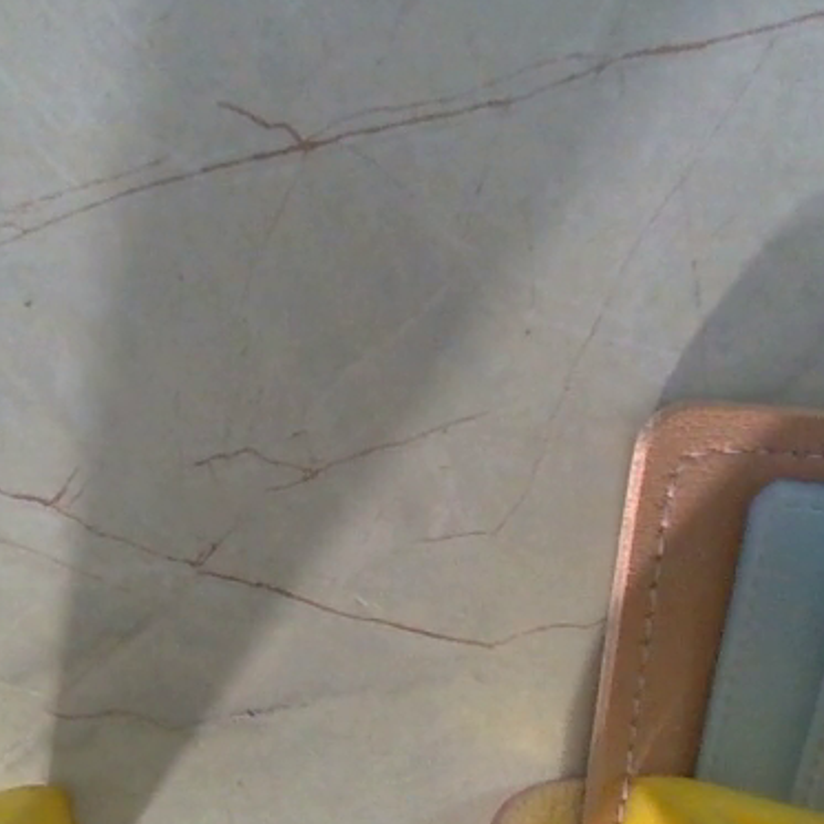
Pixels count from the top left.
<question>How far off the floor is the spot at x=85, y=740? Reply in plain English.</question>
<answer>Its height is 0.0 centimetres.</answer>
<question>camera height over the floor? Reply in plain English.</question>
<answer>It's 7.9 centimetres up.</answer>
